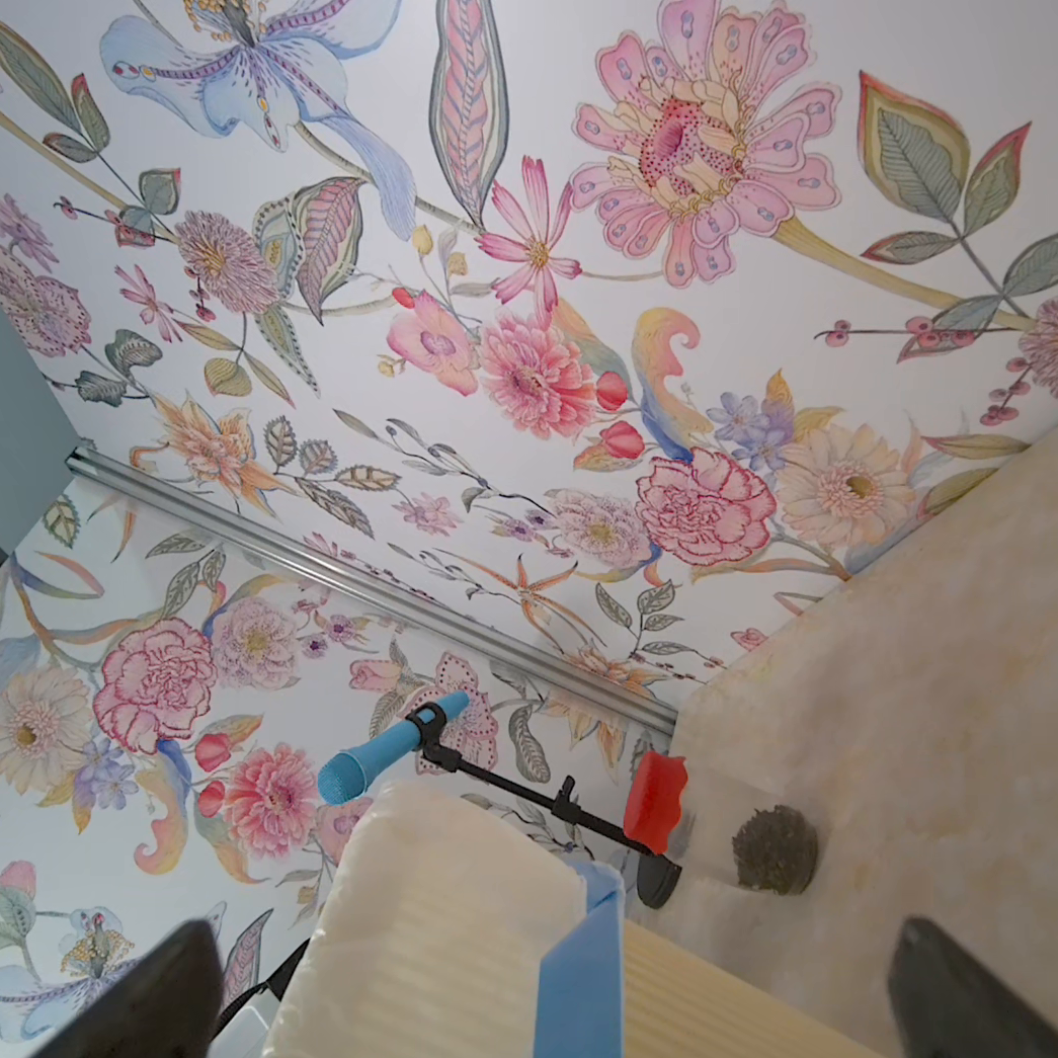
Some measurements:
> which is deeper the lid @ (654,807) or the blue microphone
the blue microphone
> Please report the distance between the lens and the jar. Give it in meters.
0.520 m
> Whats the length of the jar
Give it in meters.
0.147 m
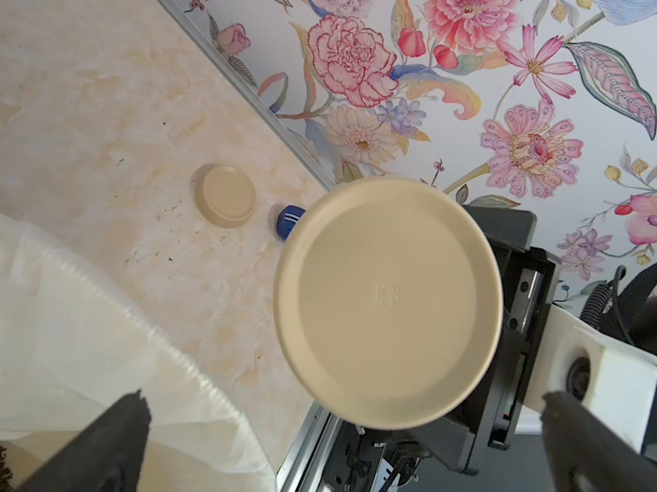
> Please report the distance between the lens and the beige lid @ (387,287). Give it in meters.
0.137 m
